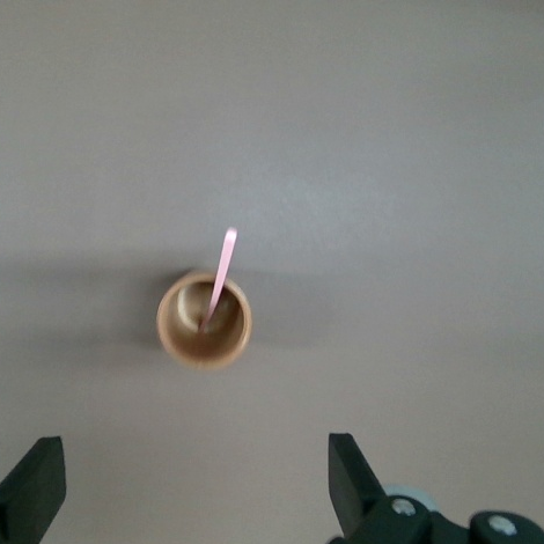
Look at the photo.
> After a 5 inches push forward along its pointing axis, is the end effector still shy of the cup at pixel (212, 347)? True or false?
True.
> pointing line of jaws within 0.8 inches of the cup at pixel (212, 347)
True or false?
False.
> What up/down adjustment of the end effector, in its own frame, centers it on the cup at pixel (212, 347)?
Down by 1.5 inches.
